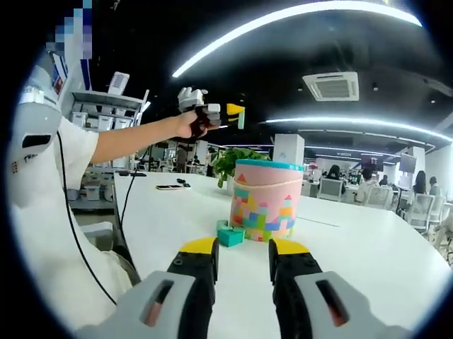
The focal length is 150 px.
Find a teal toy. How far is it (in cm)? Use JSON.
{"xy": [230, 234], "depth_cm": 31.8}
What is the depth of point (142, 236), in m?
0.273
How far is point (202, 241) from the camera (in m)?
0.100
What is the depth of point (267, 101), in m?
3.372
